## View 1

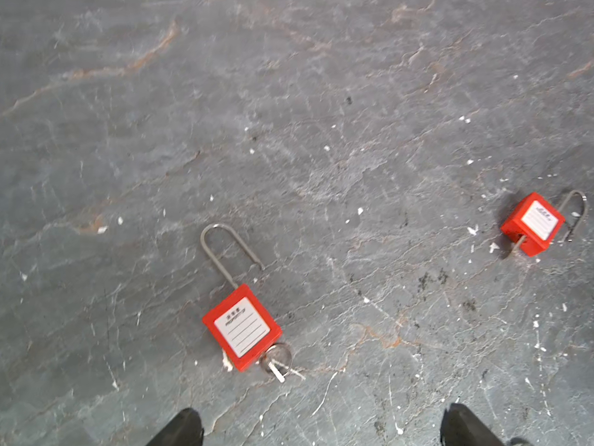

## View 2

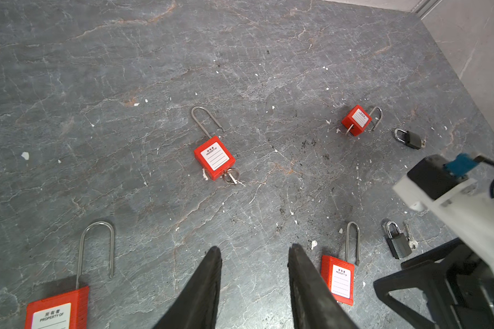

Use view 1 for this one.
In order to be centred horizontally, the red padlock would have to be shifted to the left.
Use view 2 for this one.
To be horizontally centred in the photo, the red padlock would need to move right.
